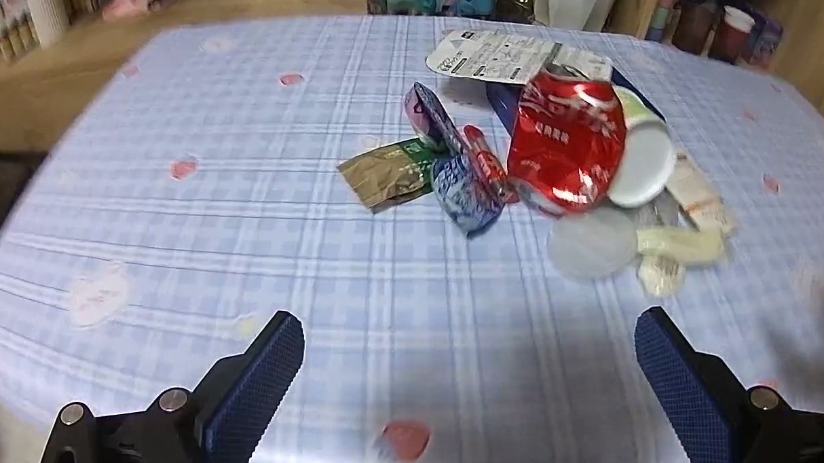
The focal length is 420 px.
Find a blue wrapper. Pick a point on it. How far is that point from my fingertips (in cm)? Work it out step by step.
Where the fingertips would meet: pixel (465, 301), depth ≈ 13.1 cm
Blue wrapper: pixel (467, 199), depth ≈ 25.9 cm
Ahead = object depth − fingertip depth = 25.9 − 13.1 = 12.8 cm
Right of the fingertips ≈ 0.1 cm
Down from the fingertips ≈ -3.1 cm
Total distance = √(ahead² + right² + down²) = √(12.8² + 0.1² + (-3.1)²) = 13.2 cm
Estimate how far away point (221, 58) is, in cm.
44.7
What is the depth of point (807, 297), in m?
0.284
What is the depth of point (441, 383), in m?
0.220
